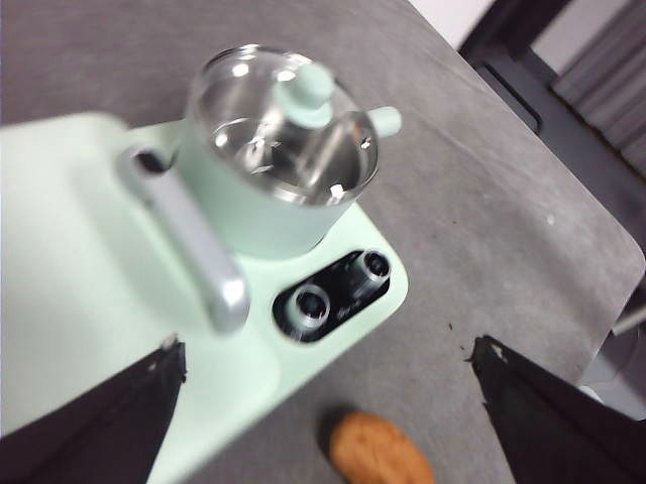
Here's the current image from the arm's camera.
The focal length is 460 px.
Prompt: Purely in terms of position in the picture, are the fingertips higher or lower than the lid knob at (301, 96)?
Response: In the picture, the fingertips appear lower than the lid knob at (301, 96).

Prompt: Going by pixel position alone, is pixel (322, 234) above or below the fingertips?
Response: Pixel (322, 234) appears above the fingertips in the photo.

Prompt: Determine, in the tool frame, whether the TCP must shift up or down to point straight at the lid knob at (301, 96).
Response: You'd move up.

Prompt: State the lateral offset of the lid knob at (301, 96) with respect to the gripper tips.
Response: Roughly 0.9 inches left.

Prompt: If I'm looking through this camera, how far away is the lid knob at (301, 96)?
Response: 13.2 inches.

